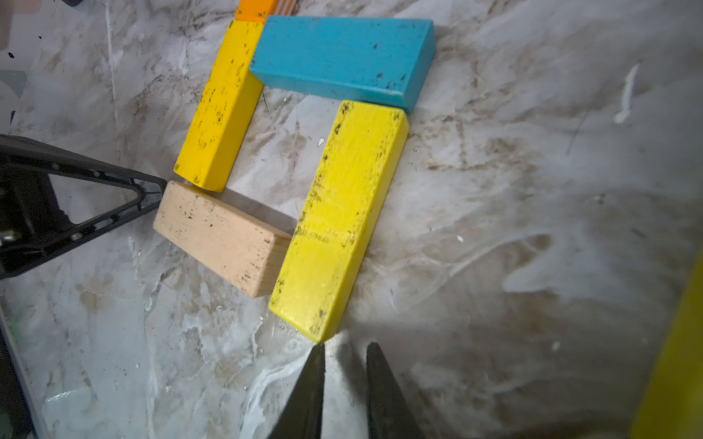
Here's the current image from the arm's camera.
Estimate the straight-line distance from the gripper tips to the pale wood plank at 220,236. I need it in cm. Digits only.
8.0
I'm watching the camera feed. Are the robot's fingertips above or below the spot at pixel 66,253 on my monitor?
below
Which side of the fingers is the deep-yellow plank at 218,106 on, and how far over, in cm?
left: 7.2
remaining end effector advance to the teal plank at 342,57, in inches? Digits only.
2.4
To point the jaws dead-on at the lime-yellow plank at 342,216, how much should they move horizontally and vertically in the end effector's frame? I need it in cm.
left: 0.2, up: 4.5
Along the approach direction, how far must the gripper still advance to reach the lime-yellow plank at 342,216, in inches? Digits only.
0.9
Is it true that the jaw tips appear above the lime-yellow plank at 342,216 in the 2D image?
no
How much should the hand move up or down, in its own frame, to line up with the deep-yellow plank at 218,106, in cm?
up: 7.8
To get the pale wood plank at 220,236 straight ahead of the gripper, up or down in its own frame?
up
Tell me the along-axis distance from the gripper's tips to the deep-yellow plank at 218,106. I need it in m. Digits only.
0.085
